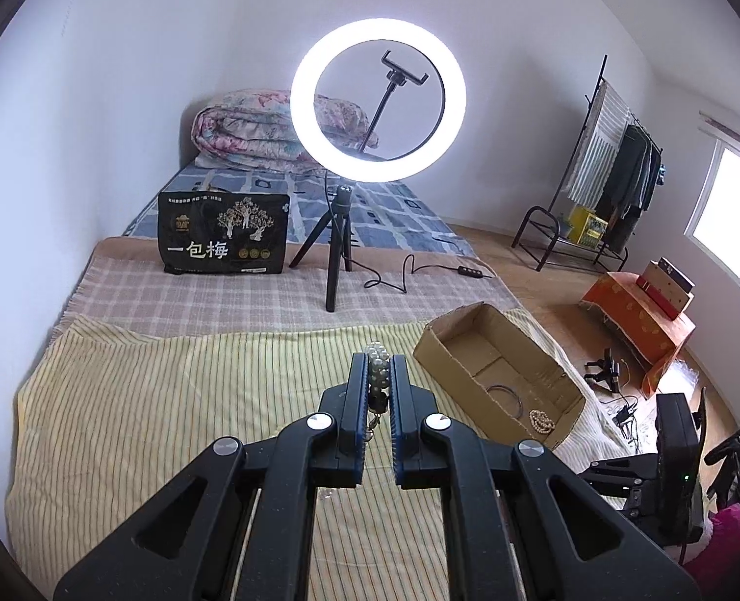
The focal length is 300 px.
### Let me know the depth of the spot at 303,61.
Looks like 28.8 centimeters.

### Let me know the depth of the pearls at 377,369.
Looks like 11.2 centimeters.

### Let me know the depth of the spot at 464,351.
Looks like 48.7 centimeters.

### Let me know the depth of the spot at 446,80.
Looks like 33.9 centimeters.

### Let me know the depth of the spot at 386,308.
Looks like 54.0 centimeters.

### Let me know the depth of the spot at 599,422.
Looks like 41.9 centimeters.

